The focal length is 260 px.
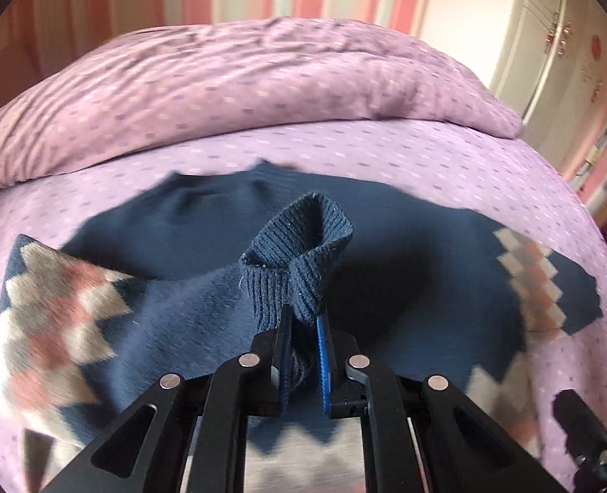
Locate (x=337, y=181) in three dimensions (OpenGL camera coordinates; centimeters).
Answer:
(4.0, 7.7, -29.4)

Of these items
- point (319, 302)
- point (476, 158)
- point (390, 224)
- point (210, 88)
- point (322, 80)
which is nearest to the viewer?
point (319, 302)

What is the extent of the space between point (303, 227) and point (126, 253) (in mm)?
199

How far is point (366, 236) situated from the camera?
253 millimetres

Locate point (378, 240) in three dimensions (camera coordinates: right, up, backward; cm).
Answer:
(7.5, 0.6, -25.2)

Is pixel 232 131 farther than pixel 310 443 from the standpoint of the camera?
Yes

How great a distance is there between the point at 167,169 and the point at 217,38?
0.322m

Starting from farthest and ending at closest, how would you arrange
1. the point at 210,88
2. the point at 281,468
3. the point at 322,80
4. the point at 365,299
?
the point at 322,80
the point at 210,88
the point at 365,299
the point at 281,468

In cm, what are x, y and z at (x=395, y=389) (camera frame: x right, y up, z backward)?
(2.6, -4.1, -6.2)

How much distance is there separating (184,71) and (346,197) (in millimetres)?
342

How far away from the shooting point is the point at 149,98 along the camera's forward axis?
30.1 centimetres

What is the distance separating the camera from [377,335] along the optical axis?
0.648 ft

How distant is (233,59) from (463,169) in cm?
45.0

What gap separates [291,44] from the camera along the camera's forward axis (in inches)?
15.93

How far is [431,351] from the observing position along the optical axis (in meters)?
0.189

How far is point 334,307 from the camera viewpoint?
20.9 centimetres

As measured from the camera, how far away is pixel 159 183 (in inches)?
10.44

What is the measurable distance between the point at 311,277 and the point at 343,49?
570mm

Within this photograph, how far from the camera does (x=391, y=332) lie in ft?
0.651

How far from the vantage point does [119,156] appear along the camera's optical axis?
13.49 inches

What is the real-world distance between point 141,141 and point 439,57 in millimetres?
825

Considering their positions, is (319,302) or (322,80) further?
(322,80)

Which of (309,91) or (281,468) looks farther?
(309,91)
